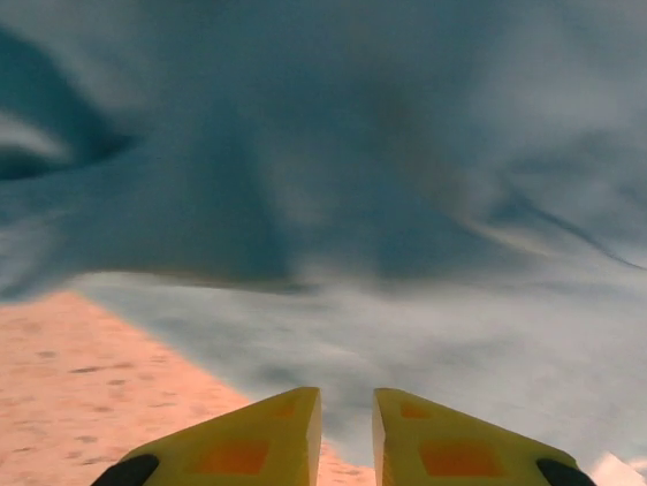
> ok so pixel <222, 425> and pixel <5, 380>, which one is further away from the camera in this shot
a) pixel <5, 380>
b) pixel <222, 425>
a
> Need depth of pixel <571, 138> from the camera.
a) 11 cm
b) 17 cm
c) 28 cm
a
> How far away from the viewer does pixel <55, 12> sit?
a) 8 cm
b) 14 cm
a
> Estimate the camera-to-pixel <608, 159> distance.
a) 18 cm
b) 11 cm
b
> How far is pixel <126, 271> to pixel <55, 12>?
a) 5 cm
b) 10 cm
a
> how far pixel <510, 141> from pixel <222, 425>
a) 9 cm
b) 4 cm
a
